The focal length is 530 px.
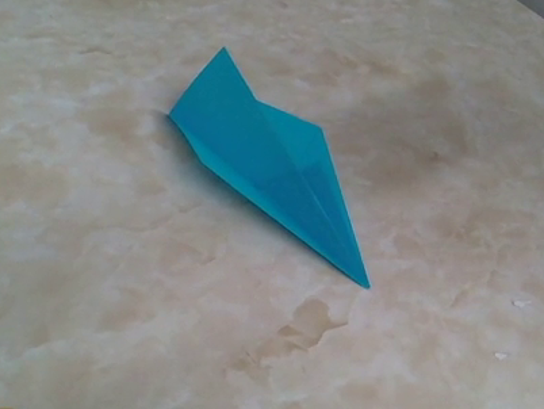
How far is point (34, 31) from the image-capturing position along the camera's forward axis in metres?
0.48

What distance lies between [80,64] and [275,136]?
199mm

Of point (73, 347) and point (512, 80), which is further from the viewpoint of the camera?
point (512, 80)

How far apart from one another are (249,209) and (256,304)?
80 mm

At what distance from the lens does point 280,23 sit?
1.888ft

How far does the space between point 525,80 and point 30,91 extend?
51.0 centimetres

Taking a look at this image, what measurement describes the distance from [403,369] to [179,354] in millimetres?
135

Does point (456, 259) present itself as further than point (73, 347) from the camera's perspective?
Yes

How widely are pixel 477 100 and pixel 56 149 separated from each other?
0.40 metres

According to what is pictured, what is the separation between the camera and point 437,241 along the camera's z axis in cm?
39.8

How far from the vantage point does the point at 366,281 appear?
0.35 m

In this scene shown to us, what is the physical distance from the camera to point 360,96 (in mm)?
511

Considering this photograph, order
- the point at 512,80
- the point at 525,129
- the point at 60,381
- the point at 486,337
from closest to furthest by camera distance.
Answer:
the point at 60,381
the point at 486,337
the point at 525,129
the point at 512,80

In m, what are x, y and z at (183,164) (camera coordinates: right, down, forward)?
(-0.065, -0.029, 0.401)

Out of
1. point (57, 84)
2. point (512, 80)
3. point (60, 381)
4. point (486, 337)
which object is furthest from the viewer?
point (512, 80)

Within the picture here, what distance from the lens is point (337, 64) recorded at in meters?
0.54

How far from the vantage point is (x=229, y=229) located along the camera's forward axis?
1.204ft

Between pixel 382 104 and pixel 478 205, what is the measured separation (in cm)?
13.6

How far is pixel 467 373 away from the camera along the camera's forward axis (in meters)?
0.32

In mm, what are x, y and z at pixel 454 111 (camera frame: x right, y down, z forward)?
(180, -91, 527)

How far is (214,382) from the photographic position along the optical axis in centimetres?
28.8

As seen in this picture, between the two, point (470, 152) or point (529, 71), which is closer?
point (470, 152)

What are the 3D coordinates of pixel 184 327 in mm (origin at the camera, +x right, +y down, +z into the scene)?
(-51, 72, 309)
